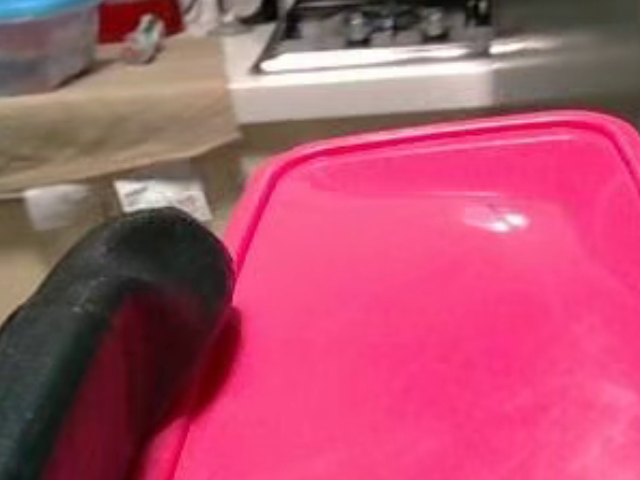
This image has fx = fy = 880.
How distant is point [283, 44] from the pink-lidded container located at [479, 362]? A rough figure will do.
83 centimeters
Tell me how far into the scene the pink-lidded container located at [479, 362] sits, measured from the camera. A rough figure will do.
9 centimeters
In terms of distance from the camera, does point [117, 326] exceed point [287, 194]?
no
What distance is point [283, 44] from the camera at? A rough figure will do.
89 centimeters
